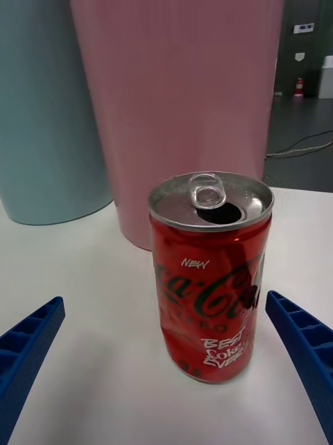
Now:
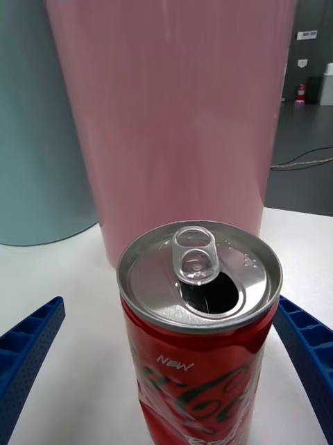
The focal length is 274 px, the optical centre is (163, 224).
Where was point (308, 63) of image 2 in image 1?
[305, 57]
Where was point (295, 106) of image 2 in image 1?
[294, 100]
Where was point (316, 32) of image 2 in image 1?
[312, 25]
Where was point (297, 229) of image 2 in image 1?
[294, 203]
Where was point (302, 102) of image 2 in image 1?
[301, 96]
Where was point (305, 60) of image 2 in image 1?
[302, 54]
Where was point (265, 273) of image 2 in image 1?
[261, 202]
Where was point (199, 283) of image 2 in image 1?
[211, 208]
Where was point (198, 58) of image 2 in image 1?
[203, 44]
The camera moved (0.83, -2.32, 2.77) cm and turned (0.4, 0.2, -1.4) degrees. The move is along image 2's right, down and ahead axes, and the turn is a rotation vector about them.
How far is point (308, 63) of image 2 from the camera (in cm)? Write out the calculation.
Same point in image 1: (305, 57)
Lens distortion: small
Corrected for the turn = (305, 57) rotated by (-0.4, -0.2, 1.4) degrees = (307, 63)
Parallax in x = 307 − 308 = -1 px, too small to triangulate
Estimated depth ≈ 526.3 cm
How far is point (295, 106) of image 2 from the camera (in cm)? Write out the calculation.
Same point in image 1: (294, 100)
Lens distortion: small
Corrected for the turn = (294, 100) rotated by (-0.4, -0.2, 1.4) degrees = (295, 106)
Parallax in x = 295 − 295 = 0 px, too small to triangulate
Estimated depth ≈ 537.3 cm
